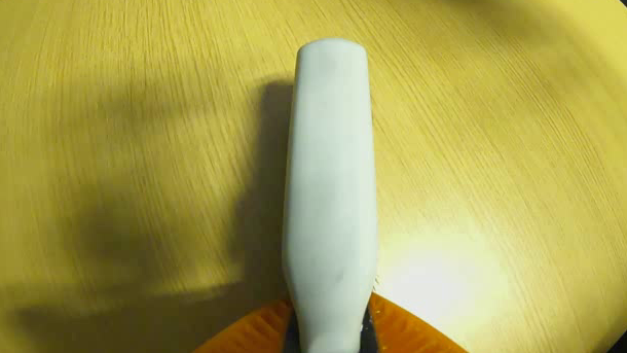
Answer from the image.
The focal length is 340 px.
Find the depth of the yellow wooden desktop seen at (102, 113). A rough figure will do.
Estimated at 13 centimeters.
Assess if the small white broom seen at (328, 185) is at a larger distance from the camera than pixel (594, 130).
No
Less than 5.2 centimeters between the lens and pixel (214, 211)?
No
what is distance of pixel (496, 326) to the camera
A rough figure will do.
I'd estimate 12 centimeters.
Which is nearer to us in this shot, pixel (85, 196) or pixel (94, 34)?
Pixel (85, 196) is closer.
